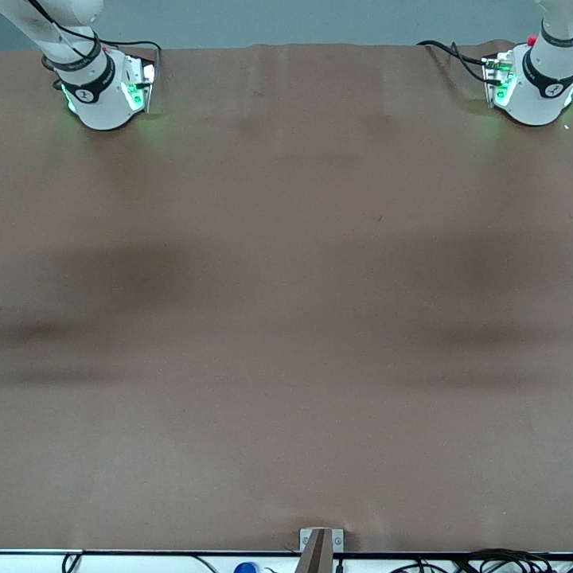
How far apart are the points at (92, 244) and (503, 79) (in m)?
1.05
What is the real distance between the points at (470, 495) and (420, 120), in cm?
85.7
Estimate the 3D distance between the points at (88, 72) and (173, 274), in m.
0.47
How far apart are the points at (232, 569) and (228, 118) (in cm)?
99.8
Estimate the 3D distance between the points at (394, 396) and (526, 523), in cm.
32.8
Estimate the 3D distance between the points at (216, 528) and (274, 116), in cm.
92.9
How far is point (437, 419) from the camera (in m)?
1.03
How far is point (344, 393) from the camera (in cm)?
105.9
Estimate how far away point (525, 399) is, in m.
1.04
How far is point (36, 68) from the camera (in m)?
1.37
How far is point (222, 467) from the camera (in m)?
1.02
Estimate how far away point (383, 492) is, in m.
0.99
